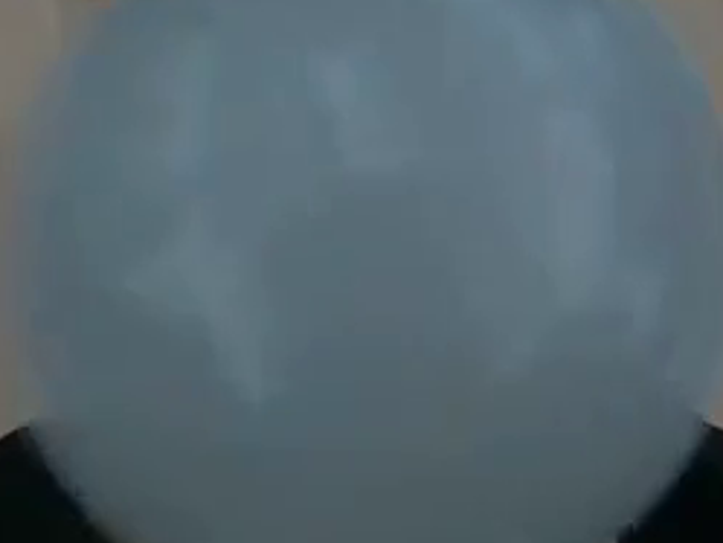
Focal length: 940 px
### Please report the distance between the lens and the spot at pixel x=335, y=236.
60 millimetres.

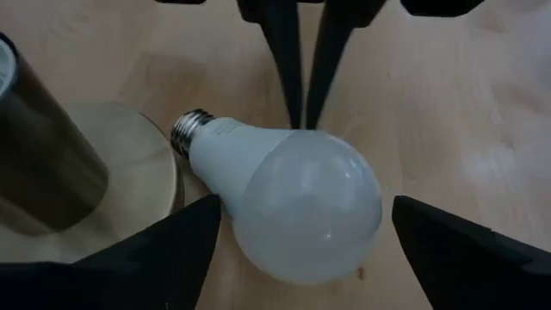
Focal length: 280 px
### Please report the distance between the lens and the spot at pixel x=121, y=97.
166 millimetres.

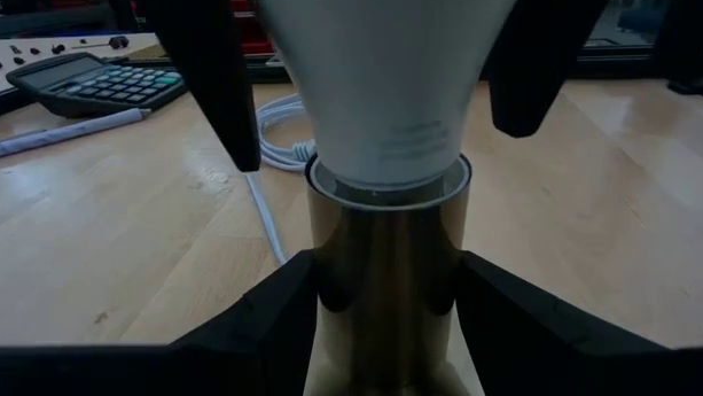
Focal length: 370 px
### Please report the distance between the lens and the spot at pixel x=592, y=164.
242 millimetres.

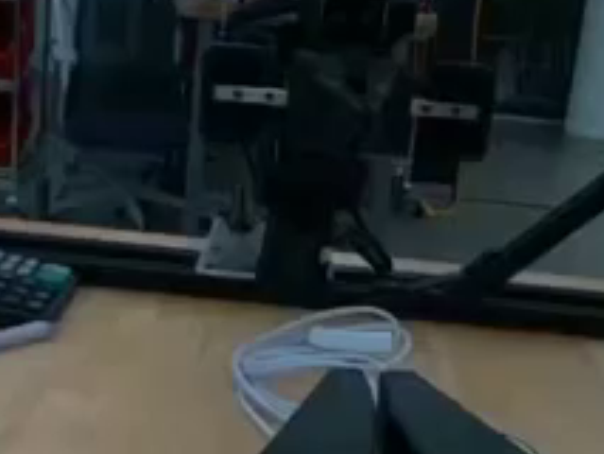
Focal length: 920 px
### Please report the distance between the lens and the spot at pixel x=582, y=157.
4873 millimetres.

